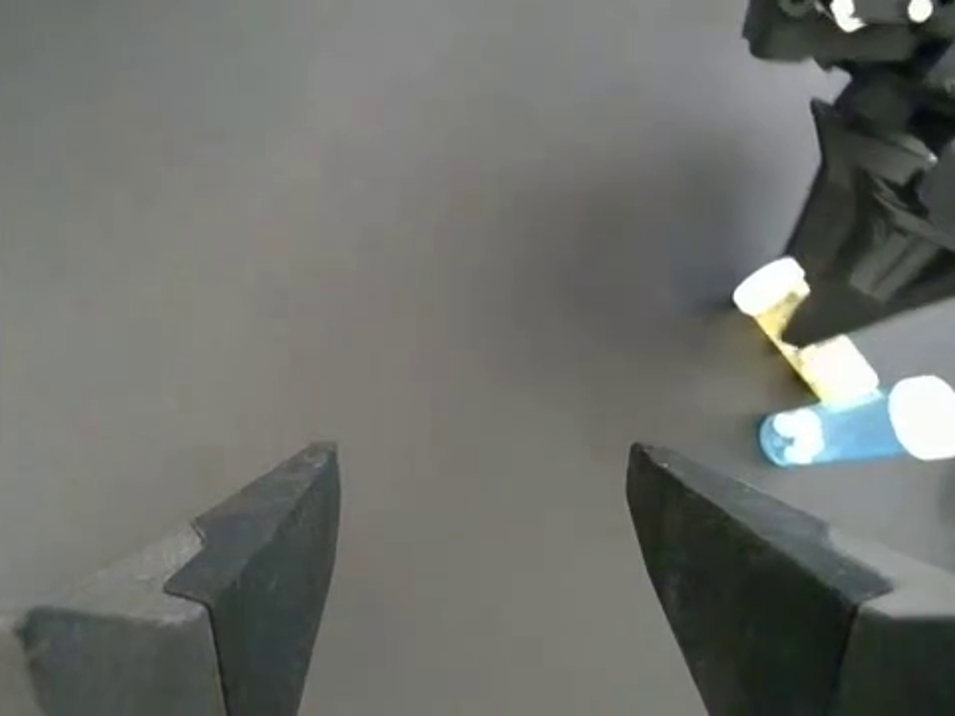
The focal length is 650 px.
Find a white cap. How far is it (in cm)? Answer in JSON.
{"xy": [926, 406], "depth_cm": 21.0}
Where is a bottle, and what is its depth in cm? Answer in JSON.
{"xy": [834, 368], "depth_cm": 26.2}
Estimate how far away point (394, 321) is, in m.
0.220
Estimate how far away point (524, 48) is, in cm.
26.9
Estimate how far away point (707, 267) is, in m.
0.277
